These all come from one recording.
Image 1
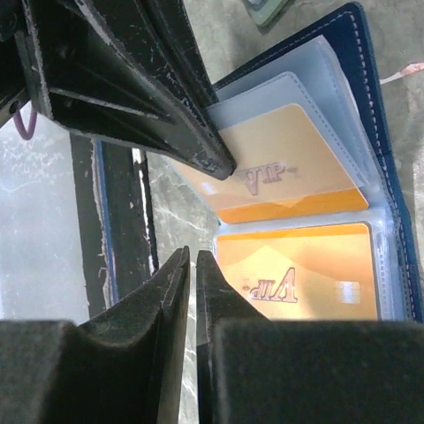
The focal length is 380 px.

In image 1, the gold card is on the right.
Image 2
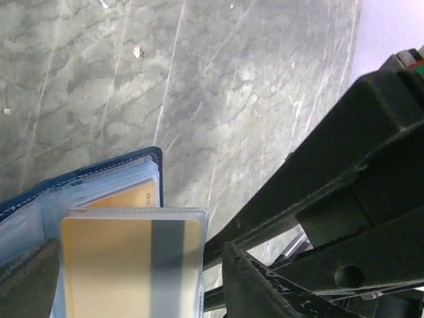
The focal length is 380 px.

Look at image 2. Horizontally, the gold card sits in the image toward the left.
